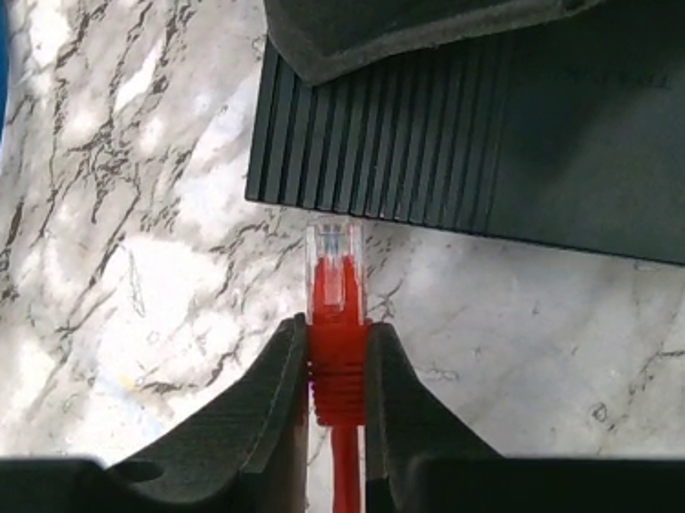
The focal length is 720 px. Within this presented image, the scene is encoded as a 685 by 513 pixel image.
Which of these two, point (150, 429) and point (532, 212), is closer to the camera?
point (532, 212)

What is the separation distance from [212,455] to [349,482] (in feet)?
0.258

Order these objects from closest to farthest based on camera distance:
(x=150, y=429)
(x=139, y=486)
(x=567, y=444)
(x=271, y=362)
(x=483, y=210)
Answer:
1. (x=139, y=486)
2. (x=271, y=362)
3. (x=483, y=210)
4. (x=567, y=444)
5. (x=150, y=429)

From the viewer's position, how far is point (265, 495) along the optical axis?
0.265 ft

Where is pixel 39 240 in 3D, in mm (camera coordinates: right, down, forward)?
(-80, -4, 191)

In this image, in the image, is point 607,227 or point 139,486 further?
point 607,227

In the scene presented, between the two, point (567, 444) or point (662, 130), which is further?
point (567, 444)

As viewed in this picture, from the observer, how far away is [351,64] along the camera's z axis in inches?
4.92

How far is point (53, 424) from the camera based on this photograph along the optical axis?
19.2 centimetres

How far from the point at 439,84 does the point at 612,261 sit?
2.29 inches

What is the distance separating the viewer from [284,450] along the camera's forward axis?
0.315 ft

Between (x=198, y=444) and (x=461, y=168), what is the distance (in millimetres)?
78

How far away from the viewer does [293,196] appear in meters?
0.147

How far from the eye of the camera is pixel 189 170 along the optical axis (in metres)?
0.181

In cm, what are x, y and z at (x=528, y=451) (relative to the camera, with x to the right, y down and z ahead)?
(4.3, 4.5, 16.5)

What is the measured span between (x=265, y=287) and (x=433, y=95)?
0.066 metres

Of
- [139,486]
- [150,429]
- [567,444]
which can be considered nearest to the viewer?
[139,486]

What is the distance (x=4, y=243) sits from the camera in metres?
0.193

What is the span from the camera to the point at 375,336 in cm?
13.4

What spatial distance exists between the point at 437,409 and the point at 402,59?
2.90 inches

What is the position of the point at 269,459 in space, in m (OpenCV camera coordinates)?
(-0.008, 0.023, 0.083)

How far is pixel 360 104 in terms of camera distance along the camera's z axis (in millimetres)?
143

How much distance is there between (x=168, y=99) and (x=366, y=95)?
6.2cm
